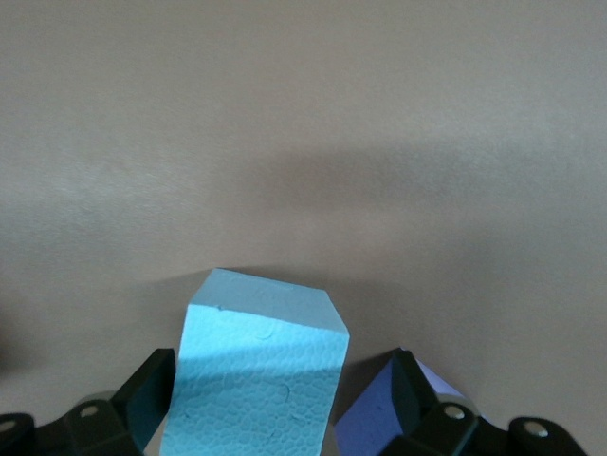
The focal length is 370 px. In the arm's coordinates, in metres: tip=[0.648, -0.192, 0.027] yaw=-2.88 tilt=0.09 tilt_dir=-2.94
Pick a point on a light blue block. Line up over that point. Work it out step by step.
Light blue block: pixel (264, 341)
Going straight down, the gripper lands at: (283, 371)
Error right in the image ≈ -0.007 m
Error up in the image ≈ 0.026 m
Image right, in the arm's axes = (cos(yaw), sin(yaw)) = (cos(-2.88), sin(-2.88)) = (-0.966, -0.259)
Image up, in the arm's axes = (-sin(yaw), cos(yaw)) = (0.259, -0.966)
Move = error right · image right + error up · image up = -0.007 · (-0.966, -0.259) + 0.026 · (0.259, -0.966) = (0.013, -0.023) m
New position = tip + move = (0.648, -0.192) + (0.013, -0.023) = (0.661, -0.215) m
Length of the move = √(0.013² + (-0.023)²) = 0.026 m
Lined up already (within 0.02 m)? 0.026 ≥ 0.02, so no
